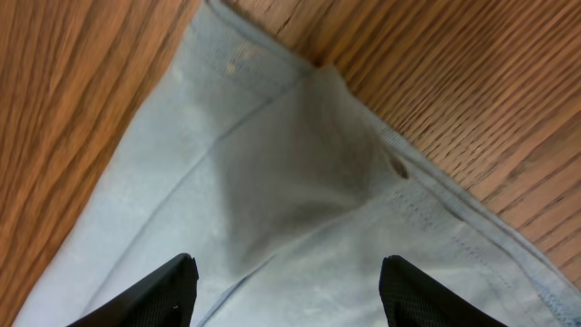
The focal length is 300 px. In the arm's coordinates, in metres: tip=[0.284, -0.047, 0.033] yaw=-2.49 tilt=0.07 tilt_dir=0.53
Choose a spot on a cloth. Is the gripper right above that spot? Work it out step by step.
Cloth: pixel (263, 180)
Going straight down, the gripper lands at: (294, 202)
Error right in the picture ≈ -0.014 m
Error up in the picture ≈ 0.010 m
Picture right, in the arm's axes = (cos(yaw), sin(yaw)) = (cos(-2.49), sin(-2.49)) = (-0.795, -0.606)
Picture up, in the arm's axes = (-sin(yaw), cos(yaw)) = (0.606, -0.795)
Move = error right × picture right + error up × picture up = -0.014 × (-0.795, -0.606) + 0.010 × (0.606, -0.795) = (0.017, 0.001) m
Goal = tip + move = (0.284, -0.047) + (0.017, 0.001) = (0.301, -0.046) m
Length of the move = √(0.017² + 0.001²) = 0.017 m
Lined up (within 0.02 m)? 0.017 < 0.02, so yes
